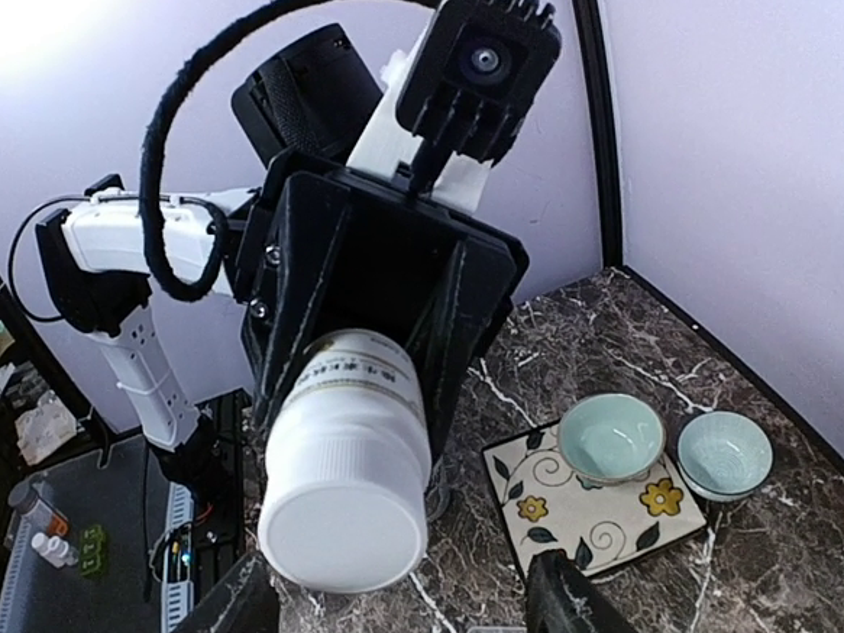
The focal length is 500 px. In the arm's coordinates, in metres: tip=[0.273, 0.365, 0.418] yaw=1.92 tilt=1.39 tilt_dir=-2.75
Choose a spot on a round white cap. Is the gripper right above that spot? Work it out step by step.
Round white cap: pixel (345, 516)
Where the gripper would land: (402, 577)
Error right in the image ≈ -0.002 m
Error up in the image ≈ -0.003 m
Image right, in the arm's axes = (cos(yaw), sin(yaw)) = (cos(1.92), sin(1.92)) = (-0.342, 0.940)
Image up, in the arm's axes = (-sin(yaw), cos(yaw)) = (-0.940, -0.342)
Move = error right × image right + error up × image up = -0.002 × (-0.342, 0.940) + (-0.003) × (-0.940, -0.342) = (0.004, -0.001) m
Goal = tip + move = (0.273, 0.365) + (0.004, -0.001) = (0.277, 0.364) m
Length of the move = √(0.004² + (-0.001)²) = 0.004 m
Lined up (within 0.02 m)? 0.004 < 0.02, so yes
